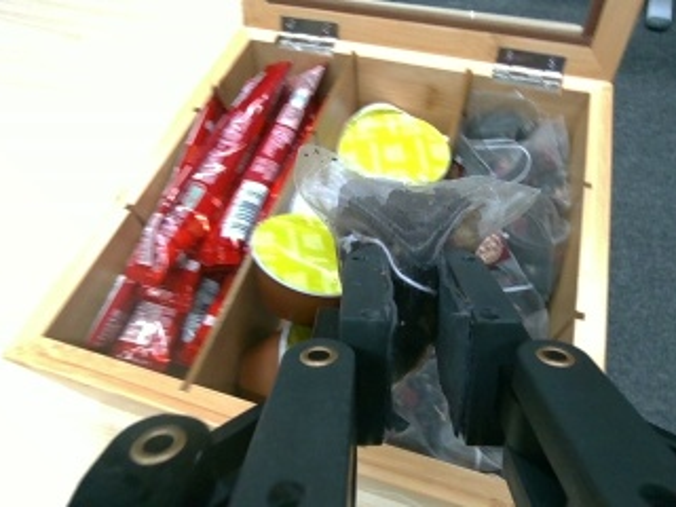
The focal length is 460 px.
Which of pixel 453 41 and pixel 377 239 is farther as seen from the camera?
pixel 453 41

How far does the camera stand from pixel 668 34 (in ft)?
4.338

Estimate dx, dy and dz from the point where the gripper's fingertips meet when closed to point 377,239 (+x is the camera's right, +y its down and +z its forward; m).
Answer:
(-0.006, -0.010, 0.009)

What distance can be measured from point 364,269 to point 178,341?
15.7cm

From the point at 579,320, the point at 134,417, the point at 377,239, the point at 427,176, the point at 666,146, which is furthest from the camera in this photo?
the point at 666,146

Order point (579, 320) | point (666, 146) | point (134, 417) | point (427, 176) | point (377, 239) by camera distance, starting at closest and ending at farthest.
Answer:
point (377, 239) → point (579, 320) → point (427, 176) → point (134, 417) → point (666, 146)

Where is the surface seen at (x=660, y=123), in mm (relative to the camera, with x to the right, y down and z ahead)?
(846, -342, 1143)

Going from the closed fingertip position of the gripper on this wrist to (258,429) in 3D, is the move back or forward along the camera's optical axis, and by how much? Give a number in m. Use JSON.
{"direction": "back", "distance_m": 0.054}

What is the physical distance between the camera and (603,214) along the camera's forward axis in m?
0.200

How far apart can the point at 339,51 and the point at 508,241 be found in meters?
0.157

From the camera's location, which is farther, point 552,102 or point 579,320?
point 552,102

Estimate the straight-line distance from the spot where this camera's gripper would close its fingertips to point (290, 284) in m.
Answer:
0.078

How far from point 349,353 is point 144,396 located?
0.133 m

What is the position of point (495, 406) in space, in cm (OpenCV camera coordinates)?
(2.7, 2.6, 7.7)

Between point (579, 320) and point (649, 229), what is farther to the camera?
point (649, 229)

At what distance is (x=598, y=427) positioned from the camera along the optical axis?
0.177 feet

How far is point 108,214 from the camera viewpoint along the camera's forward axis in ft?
0.742

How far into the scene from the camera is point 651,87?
1.213m

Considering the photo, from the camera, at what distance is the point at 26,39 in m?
0.446

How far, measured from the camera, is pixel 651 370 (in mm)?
830

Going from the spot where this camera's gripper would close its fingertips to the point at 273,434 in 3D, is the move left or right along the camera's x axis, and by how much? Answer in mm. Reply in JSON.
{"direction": "left", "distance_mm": 24}

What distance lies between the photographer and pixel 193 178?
0.752ft

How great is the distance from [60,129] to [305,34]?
0.719ft

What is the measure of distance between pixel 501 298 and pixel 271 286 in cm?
12.2

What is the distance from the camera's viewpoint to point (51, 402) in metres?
0.258

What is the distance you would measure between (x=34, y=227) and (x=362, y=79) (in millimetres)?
242

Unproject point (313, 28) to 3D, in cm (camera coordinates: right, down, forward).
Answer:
(-1.5, -14.0, 28.7)
